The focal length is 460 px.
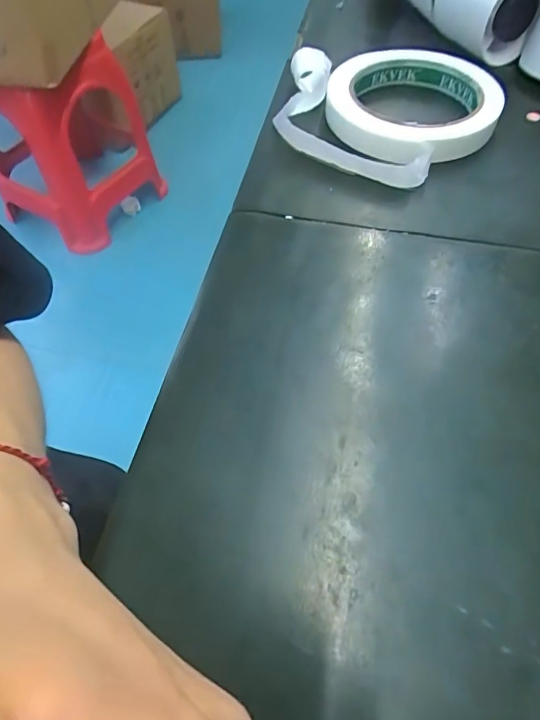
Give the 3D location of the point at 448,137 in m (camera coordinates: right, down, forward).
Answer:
(0.099, -0.124, 0.254)

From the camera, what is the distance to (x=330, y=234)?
23.7 centimetres

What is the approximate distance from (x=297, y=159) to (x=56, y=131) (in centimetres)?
98.6

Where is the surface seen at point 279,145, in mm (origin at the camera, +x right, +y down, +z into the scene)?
(6, -133, 283)

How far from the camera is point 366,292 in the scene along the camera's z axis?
21.6 centimetres

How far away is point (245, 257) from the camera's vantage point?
0.738ft

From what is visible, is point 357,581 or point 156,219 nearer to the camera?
point 357,581

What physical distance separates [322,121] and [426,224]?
113 mm

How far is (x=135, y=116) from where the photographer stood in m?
1.22

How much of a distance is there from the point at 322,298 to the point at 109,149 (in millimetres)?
1432

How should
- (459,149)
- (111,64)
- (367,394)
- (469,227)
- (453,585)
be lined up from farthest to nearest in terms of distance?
1. (111,64)
2. (459,149)
3. (469,227)
4. (367,394)
5. (453,585)

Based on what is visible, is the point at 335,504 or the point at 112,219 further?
the point at 112,219

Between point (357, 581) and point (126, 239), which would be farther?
point (126, 239)

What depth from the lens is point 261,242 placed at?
0.757 feet

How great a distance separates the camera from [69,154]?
1074 mm

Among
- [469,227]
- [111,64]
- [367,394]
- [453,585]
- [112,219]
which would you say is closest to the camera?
[453,585]

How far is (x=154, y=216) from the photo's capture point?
134.5 cm

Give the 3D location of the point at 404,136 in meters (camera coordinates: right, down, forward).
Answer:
(0.075, -0.125, 0.255)

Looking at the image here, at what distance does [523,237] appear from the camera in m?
0.23

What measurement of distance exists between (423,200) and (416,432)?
14.3 cm

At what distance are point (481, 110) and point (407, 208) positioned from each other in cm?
8.1

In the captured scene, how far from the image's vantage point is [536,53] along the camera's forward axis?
0.30 metres

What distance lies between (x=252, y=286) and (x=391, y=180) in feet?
0.36
